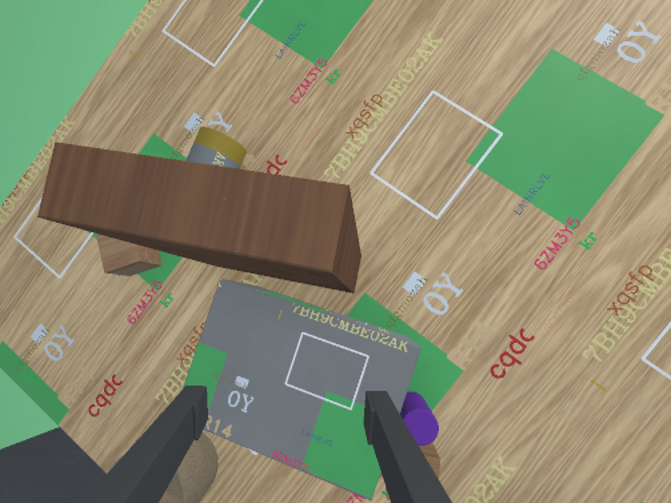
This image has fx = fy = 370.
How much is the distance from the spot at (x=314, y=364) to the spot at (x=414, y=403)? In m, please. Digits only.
0.085
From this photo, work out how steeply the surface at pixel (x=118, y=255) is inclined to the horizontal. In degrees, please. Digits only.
0
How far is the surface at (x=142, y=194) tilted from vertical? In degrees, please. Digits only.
90
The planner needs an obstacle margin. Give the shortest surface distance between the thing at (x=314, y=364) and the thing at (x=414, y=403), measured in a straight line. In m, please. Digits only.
0.008
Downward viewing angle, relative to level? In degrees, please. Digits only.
80
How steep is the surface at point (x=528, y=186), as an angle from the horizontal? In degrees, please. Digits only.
0
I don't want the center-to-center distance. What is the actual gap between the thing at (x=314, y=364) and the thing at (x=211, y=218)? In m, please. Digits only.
0.010
